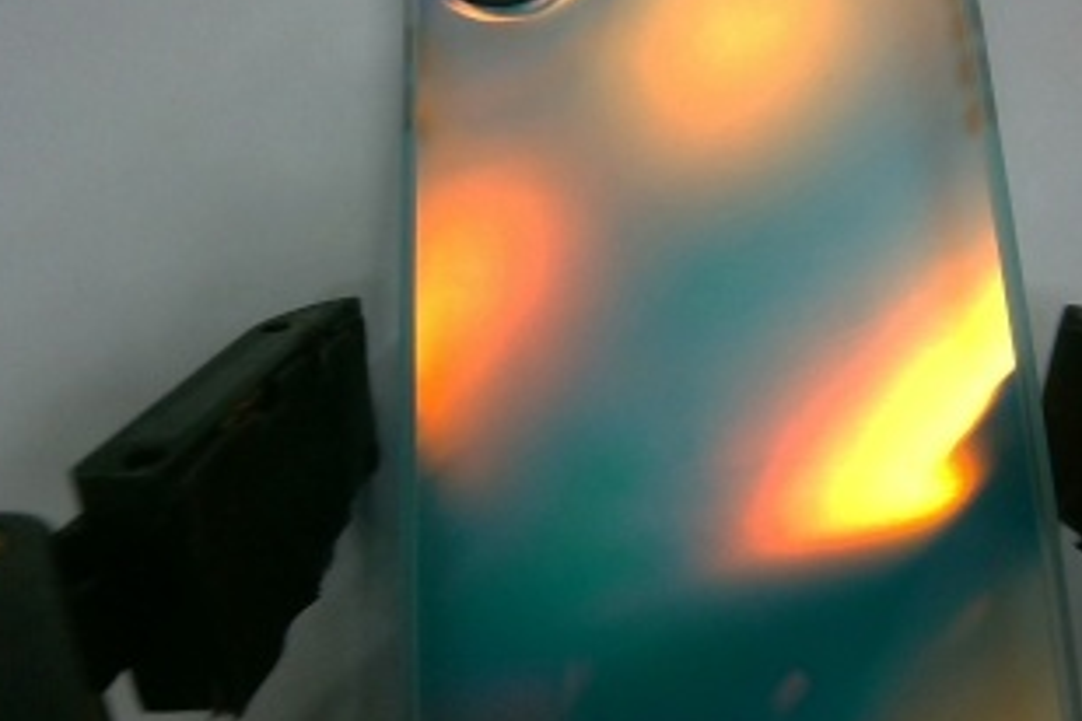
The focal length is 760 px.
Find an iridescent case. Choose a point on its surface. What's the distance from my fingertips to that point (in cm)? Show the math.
Where the fingertips would meet: pixel (698, 366), depth ~ 11.4 cm
Iridescent case: pixel (733, 533), depth ~ 8.5 cm
Ahead = object depth - fingertip depth = 8.5 - 11.4 = -2.9 cm
Right of the fingertips ~ 0.2 cm
Down from the fingertips ~ 1.7 cm
Total distance = sqrt(ahead**2 + right**2 + down**2) = sqrt((-2.9)**2 + 0.2**2 + 1.7**2) = 3.4 cm
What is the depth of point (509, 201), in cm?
9.3
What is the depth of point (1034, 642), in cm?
8.3
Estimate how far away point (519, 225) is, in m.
0.09
